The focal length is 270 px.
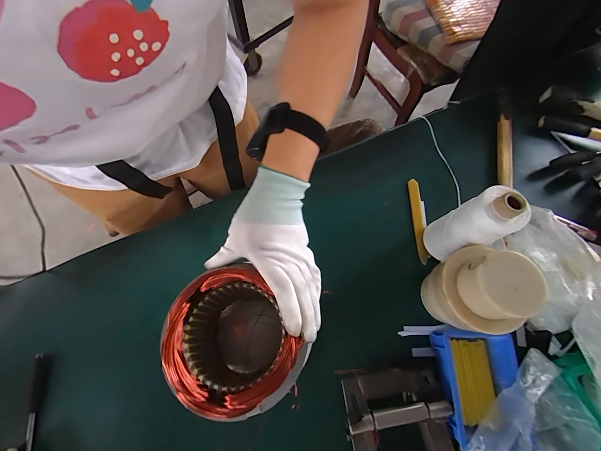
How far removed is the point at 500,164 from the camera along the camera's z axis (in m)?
0.544

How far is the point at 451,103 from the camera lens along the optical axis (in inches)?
24.28

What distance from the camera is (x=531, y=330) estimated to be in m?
0.437

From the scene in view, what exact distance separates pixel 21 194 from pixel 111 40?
1.982 m

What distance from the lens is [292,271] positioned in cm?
28.8

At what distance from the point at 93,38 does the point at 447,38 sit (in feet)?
4.089

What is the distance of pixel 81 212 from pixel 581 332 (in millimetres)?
1741

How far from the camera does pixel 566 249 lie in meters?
0.433

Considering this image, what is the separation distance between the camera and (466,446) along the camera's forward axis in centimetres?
33.9

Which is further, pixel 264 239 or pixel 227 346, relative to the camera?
pixel 227 346

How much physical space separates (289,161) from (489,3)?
1303mm

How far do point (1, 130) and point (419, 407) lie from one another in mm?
511

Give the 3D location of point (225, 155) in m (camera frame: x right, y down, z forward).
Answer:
(-0.126, -0.117, 0.452)

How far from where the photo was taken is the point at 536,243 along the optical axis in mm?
471

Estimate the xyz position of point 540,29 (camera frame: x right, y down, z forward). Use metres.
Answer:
(0.559, -0.456, 0.626)

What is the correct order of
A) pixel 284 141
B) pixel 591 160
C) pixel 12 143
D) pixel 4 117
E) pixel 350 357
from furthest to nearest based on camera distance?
pixel 591 160, pixel 350 357, pixel 284 141, pixel 12 143, pixel 4 117

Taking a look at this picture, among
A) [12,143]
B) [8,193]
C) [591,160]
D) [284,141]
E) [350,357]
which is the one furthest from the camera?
[8,193]

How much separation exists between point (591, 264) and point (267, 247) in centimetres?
47.8

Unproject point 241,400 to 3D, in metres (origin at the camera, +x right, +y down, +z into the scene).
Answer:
(-0.056, 0.166, 0.256)

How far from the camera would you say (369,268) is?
0.498 metres

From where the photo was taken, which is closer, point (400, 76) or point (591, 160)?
point (591, 160)

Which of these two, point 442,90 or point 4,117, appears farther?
point 442,90

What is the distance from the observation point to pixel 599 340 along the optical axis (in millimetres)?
333
